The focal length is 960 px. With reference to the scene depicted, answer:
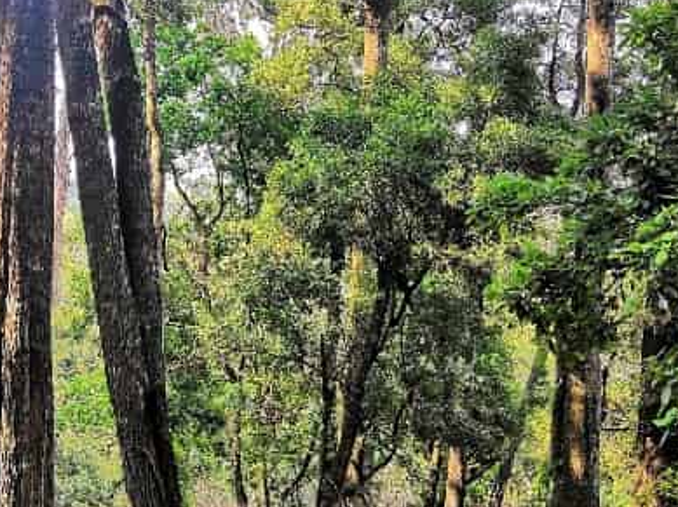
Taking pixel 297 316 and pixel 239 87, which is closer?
pixel 297 316

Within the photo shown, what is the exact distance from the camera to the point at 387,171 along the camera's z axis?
898 cm

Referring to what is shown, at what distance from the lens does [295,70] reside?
1317 centimetres

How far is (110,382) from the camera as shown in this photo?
878cm

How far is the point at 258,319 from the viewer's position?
31.5ft

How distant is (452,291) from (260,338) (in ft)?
6.83

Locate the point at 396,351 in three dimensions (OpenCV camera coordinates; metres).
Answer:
(0.58, 1.03, 10.36)

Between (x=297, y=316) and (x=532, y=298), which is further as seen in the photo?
(x=297, y=316)

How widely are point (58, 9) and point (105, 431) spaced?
305 inches

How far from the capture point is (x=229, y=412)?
1039 centimetres

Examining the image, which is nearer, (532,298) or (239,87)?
(532,298)

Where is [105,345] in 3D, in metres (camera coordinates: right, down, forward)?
(-2.19, 0.87, 8.76)

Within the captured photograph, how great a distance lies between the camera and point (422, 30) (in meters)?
12.7

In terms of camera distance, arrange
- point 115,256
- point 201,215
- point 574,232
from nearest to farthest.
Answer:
point 574,232 < point 115,256 < point 201,215

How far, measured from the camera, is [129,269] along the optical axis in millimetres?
9146

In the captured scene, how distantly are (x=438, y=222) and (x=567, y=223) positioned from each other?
427 centimetres

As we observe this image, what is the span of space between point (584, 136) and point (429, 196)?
13.5ft

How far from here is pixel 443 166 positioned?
29.5 feet

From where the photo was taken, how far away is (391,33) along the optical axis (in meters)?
12.9

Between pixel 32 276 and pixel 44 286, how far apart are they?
90 mm

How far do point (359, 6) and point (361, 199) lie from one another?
180 inches

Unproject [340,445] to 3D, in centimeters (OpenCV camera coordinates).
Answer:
(-1, 180, 913)

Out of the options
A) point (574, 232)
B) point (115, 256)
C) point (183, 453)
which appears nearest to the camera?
point (574, 232)
